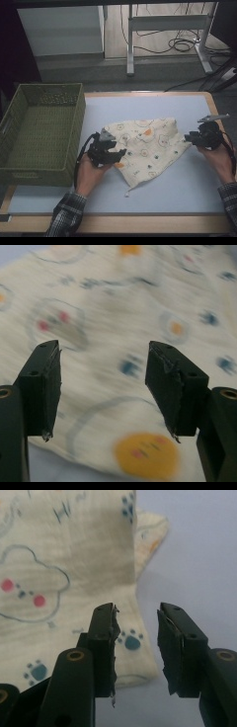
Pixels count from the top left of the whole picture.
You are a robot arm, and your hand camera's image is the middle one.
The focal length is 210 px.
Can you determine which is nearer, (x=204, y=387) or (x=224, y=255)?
(x=204, y=387)

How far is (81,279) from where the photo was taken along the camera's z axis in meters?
0.21

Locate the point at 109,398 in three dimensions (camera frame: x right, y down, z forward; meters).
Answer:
(-0.007, 0.025, 0.156)

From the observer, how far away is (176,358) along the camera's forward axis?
92mm

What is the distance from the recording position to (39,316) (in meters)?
0.18

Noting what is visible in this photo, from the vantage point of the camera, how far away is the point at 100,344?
0.18 metres

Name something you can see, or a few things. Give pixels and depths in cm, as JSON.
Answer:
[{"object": "patterned cloth", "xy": [103, 319], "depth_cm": 19.1}]

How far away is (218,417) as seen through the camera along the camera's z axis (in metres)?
0.07

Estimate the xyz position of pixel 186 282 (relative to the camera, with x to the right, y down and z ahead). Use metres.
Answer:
(0.070, -0.086, 0.237)

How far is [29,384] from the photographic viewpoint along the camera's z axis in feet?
0.24

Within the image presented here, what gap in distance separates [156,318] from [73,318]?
0.08 metres

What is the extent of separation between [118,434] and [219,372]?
0.326ft

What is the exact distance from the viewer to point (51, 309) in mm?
186

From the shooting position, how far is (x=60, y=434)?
0.14 meters

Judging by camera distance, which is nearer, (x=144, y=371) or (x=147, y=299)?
(x=144, y=371)

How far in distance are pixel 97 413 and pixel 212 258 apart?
0.764 feet

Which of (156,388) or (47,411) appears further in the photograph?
(156,388)
